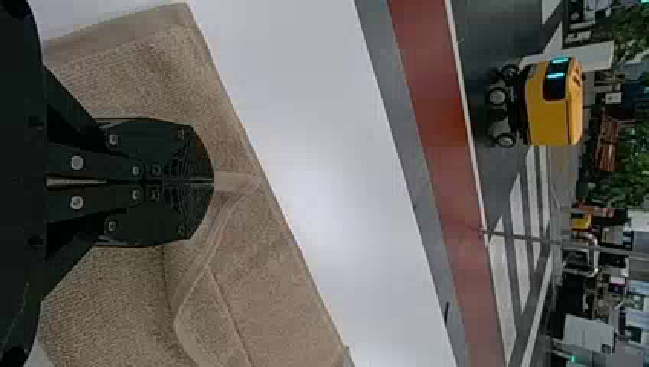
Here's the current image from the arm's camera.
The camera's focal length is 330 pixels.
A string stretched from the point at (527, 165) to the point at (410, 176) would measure 352.3 centimetres.
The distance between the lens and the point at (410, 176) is 217.3 centimetres.
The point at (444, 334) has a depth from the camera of 63.2 centimetres.
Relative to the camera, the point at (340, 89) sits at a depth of 36.5 centimetres.
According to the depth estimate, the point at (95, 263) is 19.8 centimetres from the camera.
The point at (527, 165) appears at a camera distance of 477.1 centimetres.
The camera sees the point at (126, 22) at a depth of 19.6 centimetres.
